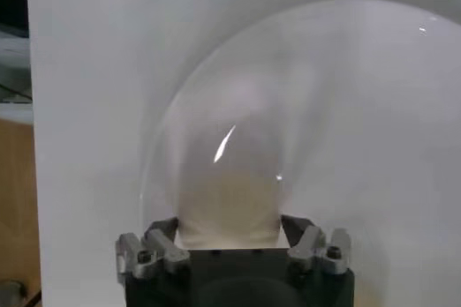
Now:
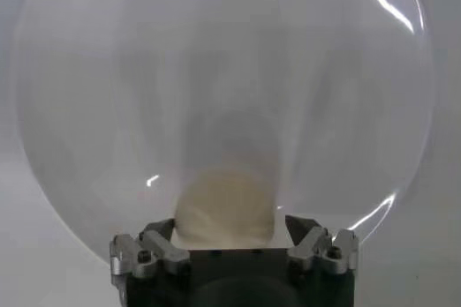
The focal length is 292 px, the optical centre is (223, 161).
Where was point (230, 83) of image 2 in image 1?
[333, 193]
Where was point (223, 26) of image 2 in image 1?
[327, 141]
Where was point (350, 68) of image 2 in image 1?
[455, 175]
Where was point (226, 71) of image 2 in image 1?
[330, 182]
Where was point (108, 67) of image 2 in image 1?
[220, 183]
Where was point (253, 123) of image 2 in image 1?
[356, 229]
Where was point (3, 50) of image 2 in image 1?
[126, 169]
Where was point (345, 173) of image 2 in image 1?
[453, 277]
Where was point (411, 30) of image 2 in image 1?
out of view
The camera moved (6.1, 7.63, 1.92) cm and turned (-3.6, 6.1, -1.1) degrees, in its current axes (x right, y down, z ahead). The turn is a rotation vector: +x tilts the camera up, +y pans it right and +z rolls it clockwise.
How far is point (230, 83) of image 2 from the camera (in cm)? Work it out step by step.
Match in image 1: (333, 193)
Lens distortion: small
Corrected for the turn = (333, 193) rotated by (3.6, -6.1, 1.1) degrees = (298, 176)
Disparity in y = 176 - 83 = 93 px
Pixels from centre = 176 - 161 = 15 px
Depth = (focal length * move down - pixels from centre * move ahead) / disparity = (292 * 7.63 - 15 * 1.92) / 93 = (2227.96 - 28.8) / 93 = 2199.16 / 93 = 23.6 cm
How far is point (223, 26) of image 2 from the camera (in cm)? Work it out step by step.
Match in image 1: (327, 141)
Lens distortion: small
Corrected for the turn = (327, 141) rotated by (3.6, -6.1, 1.1) degrees = (294, 125)
Disparity in y = 125 - 26 = 99 px
Pixels from centre = 125 - 161 = -36 px
Depth = (focal length * move down - pixels from centre * move ahead) / disparity = (292 * 7.63 - (-36) * 1.92) / 99 = (2227.96 - (-69.12)) / 99 = 2297.08 / 99 = 23.2 cm
